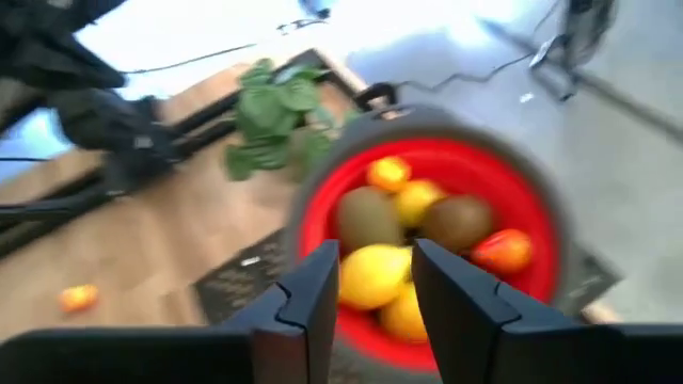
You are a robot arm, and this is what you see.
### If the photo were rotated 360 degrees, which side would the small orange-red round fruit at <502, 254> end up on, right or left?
right

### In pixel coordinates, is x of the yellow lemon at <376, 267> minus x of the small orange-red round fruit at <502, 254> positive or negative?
negative

